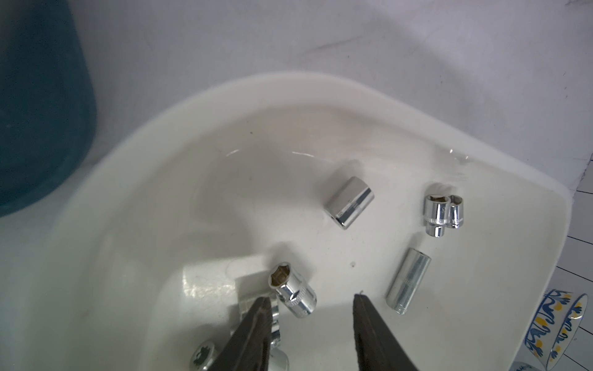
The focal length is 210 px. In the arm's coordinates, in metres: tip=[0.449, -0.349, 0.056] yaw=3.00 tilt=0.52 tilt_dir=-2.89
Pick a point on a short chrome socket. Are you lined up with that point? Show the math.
Short chrome socket: at (287, 282)
Going straight down, the gripper lands at: (284, 272)
Error right in the picture ≈ 0.001 m
Error up in the picture ≈ -0.005 m
Picture right, in the arm's axes = (cos(yaw), sin(yaw)) = (cos(3.00), sin(3.00)) = (-0.990, 0.141)
Picture up, in the arm's axes = (-sin(yaw), cos(yaw)) = (-0.141, -0.990)
Move = error right × picture right + error up × picture up = 0.001 × (-0.990, 0.141) + (-0.005) × (-0.141, -0.990) = (0.000, 0.005) m
Target = tip + move = (0.449, -0.349) + (0.000, 0.005) = (0.449, -0.344) m
Length of the move = √(0.000² + 0.005²) = 0.005 m
Lined up (within 0.02 m)? 0.005 < 0.02, so yes
